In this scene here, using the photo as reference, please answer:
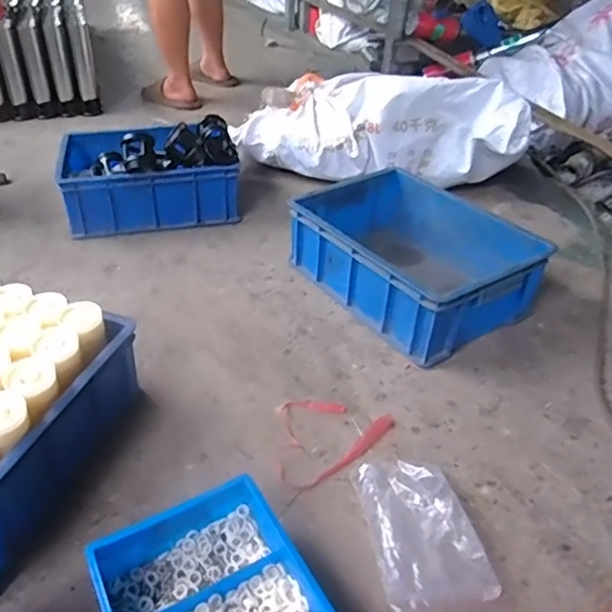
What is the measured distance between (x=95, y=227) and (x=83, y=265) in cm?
11.3

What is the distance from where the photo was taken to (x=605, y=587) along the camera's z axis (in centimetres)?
70.0

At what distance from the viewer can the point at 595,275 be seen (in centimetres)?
125.4

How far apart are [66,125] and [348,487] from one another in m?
1.587

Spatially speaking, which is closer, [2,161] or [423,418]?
[423,418]

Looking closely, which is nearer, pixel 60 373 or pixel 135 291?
pixel 60 373

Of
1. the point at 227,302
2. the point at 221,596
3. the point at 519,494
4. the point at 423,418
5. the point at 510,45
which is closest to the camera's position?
the point at 221,596

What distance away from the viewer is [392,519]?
70.8 centimetres

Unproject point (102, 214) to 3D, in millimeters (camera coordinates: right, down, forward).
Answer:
(-461, -206, 1254)

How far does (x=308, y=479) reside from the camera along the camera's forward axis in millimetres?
784

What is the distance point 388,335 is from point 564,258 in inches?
20.61

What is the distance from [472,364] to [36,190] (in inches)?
45.23

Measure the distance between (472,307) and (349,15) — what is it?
2.166 metres

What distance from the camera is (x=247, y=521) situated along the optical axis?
2.251 ft

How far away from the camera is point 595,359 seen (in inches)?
40.17

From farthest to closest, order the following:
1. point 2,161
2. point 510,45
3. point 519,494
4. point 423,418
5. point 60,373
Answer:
point 510,45 > point 2,161 > point 423,418 > point 519,494 > point 60,373

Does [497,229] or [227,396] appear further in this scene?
[497,229]

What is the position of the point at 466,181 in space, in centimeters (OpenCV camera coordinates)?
(39.7, -31.5, 149.0)

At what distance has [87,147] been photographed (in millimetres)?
1351

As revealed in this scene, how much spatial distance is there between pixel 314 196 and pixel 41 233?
26.08 inches

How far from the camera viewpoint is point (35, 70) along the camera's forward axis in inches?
73.88

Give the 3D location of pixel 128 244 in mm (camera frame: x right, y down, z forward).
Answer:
(-397, -138, 1244)

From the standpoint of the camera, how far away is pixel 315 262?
1145 millimetres
